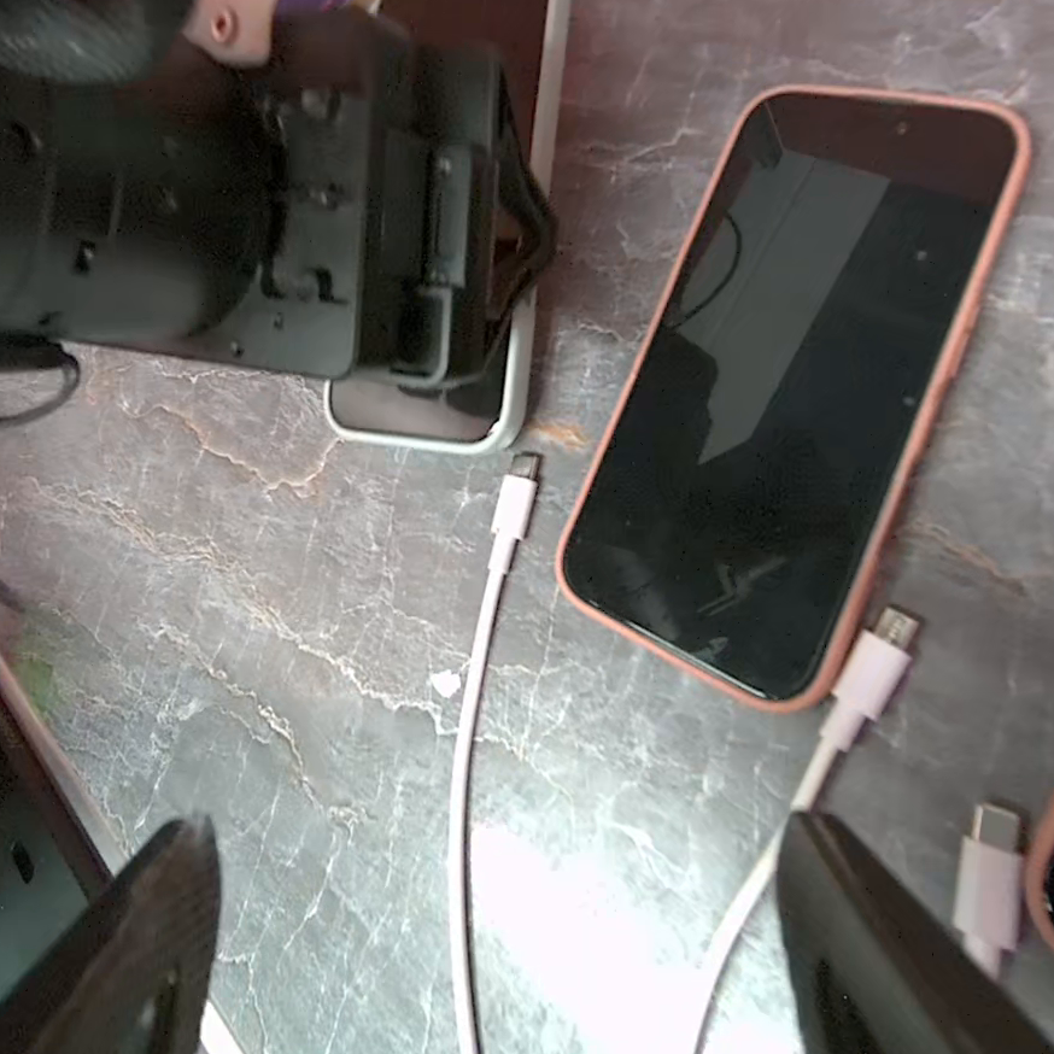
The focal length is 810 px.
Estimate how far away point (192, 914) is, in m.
0.09
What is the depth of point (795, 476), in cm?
20.0
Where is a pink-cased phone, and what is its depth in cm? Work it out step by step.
Position in the image: (797, 398)
Opposite edges: (682, 664), (894, 97)
Size in the image = √((894 − 682)² + (664 − 97)²) = 605 px
True size ≈ 15.0 cm
Distance from the camera = focal length × true size / size in the image = 810 × 15.0 / 605 = 20.1 cm
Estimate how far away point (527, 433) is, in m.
0.25
